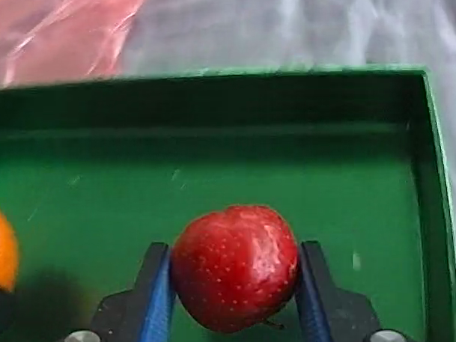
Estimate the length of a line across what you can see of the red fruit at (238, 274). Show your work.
True span ~ 2.9 cm
Opposite edges: (214, 213), (257, 323)
Apparent span = sqrt((257 - 214)**2 + (323 - 213)**2) = 118 px
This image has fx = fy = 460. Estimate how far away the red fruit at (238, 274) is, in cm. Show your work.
Depth = focal length * true span / apparent span = 460 * 2.9 / 118 = 11.3 cm
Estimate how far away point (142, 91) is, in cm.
18.2
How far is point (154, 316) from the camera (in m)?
0.092
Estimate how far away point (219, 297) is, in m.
0.104
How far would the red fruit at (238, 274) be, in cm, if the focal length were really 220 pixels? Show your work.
Depth = focal length * true span / apparent span = 220 * 2.9 / 118 = 5.4 cm
